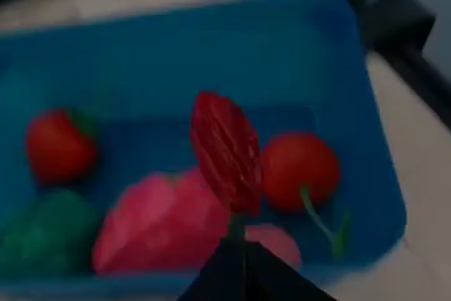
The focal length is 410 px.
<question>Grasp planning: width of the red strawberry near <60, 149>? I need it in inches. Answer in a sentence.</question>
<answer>The red strawberry near <60, 149> has a width of 1.4 inches.</answer>
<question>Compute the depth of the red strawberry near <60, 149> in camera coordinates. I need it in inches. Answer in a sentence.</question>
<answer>Looking through the camera, the red strawberry near <60, 149> is about 8.3 inches away.</answer>
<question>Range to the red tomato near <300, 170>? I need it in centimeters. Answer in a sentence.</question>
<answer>The red tomato near <300, 170> lies at roughly 19.3 centimeters from the camera.</answer>
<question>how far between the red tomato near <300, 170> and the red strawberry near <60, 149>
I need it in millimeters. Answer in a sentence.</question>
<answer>The red tomato near <300, 170> and the red strawberry near <60, 149> are 123 millimeters apart.</answer>
